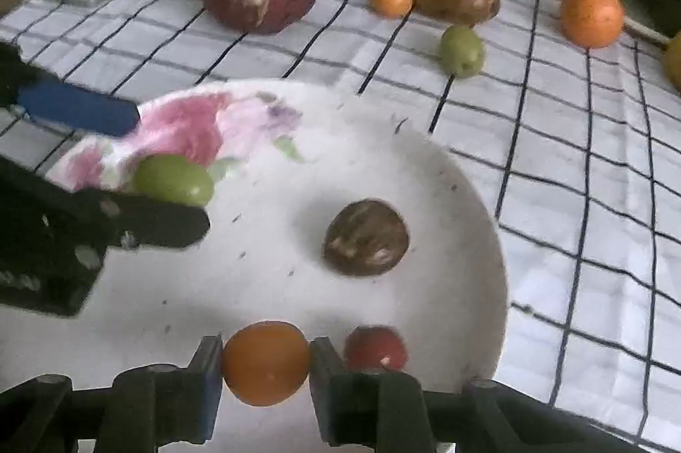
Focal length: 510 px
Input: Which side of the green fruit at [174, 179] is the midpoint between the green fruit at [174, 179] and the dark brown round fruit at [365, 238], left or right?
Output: right
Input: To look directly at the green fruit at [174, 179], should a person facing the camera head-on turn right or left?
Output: right
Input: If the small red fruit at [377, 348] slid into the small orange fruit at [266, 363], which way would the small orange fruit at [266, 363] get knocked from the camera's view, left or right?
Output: left
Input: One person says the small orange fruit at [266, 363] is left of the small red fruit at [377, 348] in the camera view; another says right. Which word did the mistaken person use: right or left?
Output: right
